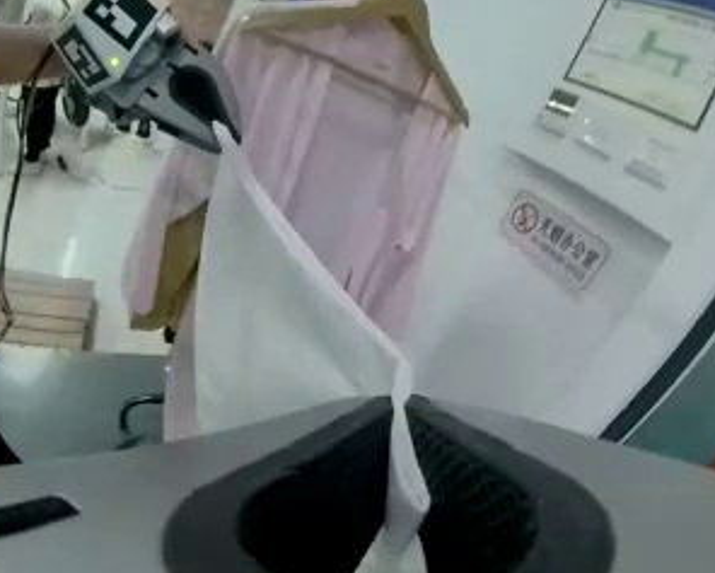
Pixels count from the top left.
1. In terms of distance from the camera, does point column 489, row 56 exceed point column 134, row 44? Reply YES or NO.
YES.
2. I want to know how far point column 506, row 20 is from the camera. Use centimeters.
70.1 centimetres.
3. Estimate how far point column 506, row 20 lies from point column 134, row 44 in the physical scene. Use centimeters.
85.3 centimetres.
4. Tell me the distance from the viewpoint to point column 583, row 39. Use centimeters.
54.2 centimetres.
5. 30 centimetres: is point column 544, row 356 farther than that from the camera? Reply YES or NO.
YES.
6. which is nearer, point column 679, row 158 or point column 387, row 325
Point column 679, row 158.
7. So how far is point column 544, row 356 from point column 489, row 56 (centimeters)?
72.2 centimetres.
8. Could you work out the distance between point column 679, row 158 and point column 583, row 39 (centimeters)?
32.7 centimetres.
